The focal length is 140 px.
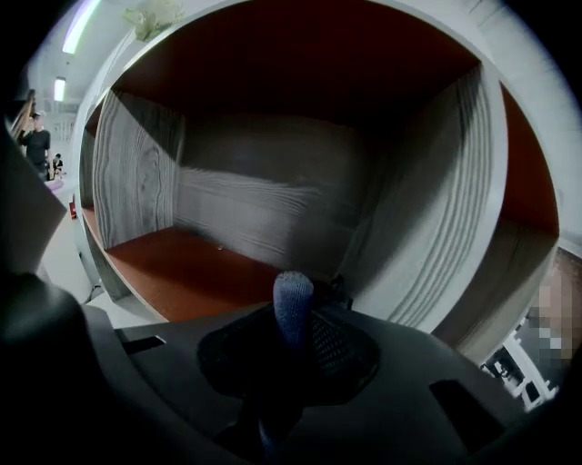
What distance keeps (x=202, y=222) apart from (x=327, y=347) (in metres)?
0.24

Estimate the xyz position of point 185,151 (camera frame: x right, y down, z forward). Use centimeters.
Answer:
(-17.9, -13.8, 17.7)

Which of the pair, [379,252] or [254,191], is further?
[254,191]

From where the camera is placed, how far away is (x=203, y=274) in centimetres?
13.8

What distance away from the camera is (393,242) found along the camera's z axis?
0.08m

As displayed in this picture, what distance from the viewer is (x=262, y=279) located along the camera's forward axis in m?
0.16

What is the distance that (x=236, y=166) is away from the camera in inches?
6.65

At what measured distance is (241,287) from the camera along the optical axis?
141mm

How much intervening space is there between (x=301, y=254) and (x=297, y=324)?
0.347 feet

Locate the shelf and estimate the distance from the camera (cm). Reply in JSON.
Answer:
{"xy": [236, 204], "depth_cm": 18.5}

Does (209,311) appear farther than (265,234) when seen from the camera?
No

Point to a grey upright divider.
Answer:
[426,226]

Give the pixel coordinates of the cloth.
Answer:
(155, 18)

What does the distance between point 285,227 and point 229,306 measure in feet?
0.37

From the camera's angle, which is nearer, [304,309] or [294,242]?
[304,309]

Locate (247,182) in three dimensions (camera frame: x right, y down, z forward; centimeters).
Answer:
(-5.9, -6.8, 17.2)

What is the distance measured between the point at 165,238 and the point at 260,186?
17.2 cm

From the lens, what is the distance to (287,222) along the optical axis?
6.96 inches

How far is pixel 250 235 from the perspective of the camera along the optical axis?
193 millimetres

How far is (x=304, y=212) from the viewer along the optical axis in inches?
6.64
